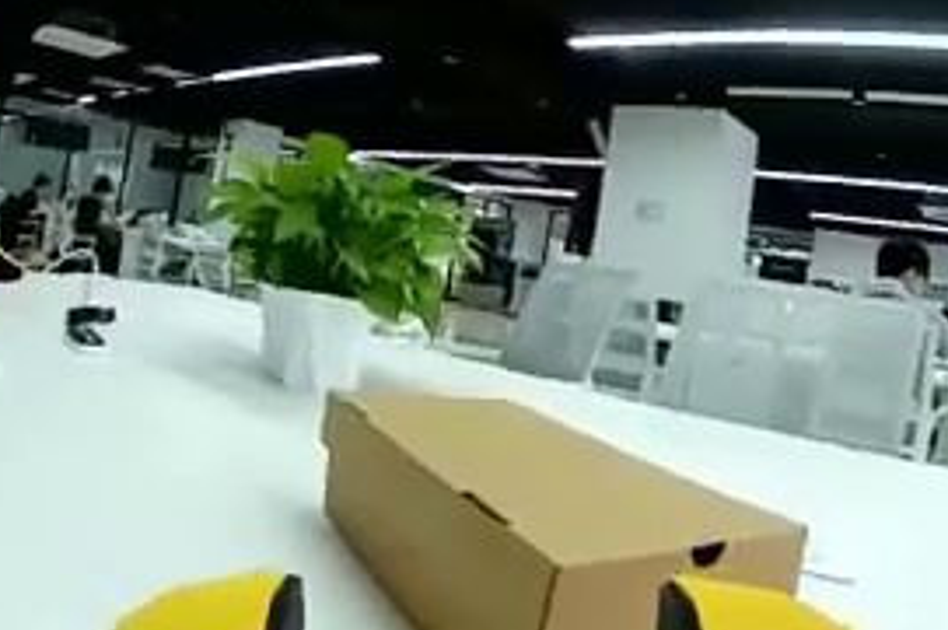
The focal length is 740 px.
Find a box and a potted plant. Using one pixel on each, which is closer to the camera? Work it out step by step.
Box: at (522, 544), depth ≈ 27.5 cm
Potted plant: at (344, 239), depth ≈ 91.3 cm
Depths: 27.5 < 91.3
Closer to the camera: box
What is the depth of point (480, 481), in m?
0.348
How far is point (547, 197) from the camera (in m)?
5.528
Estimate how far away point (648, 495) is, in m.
0.357
